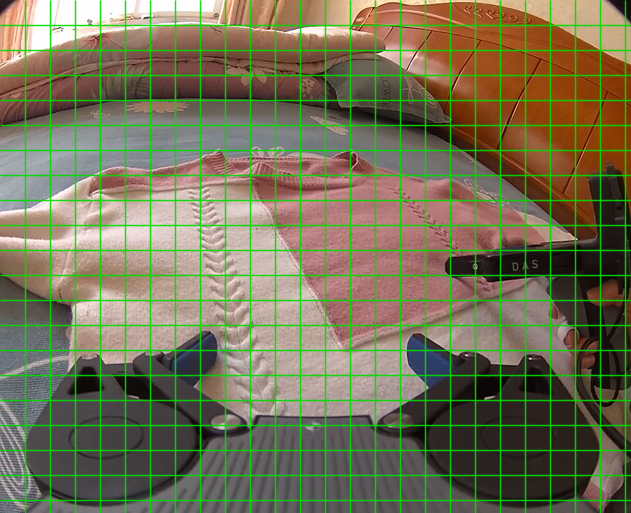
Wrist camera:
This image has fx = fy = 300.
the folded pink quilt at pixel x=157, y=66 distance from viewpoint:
55.0 centimetres
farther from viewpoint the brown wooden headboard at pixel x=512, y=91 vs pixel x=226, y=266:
The brown wooden headboard at pixel x=512, y=91
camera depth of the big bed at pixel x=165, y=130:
39.1 centimetres
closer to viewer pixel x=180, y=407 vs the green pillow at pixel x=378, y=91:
Pixel x=180, y=407
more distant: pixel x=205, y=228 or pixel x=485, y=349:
Pixel x=205, y=228
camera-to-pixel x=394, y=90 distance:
74.9 centimetres
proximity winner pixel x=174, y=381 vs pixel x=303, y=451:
Pixel x=303, y=451
